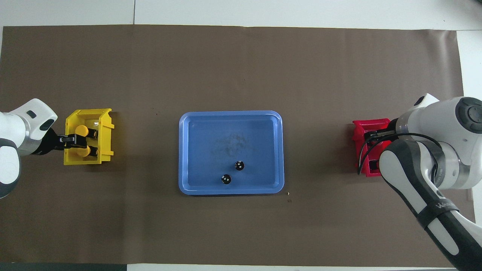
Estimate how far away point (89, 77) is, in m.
0.88
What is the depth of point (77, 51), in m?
0.89
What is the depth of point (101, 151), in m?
0.78
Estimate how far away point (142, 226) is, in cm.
81.9
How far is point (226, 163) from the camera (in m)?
0.84
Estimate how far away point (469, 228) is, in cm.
38.2
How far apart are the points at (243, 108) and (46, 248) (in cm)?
76.8
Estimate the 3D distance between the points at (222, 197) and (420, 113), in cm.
58.2
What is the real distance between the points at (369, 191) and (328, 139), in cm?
21.0
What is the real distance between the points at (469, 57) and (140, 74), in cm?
112.9
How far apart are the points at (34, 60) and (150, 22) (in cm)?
42.1
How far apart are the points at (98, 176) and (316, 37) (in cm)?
86.9
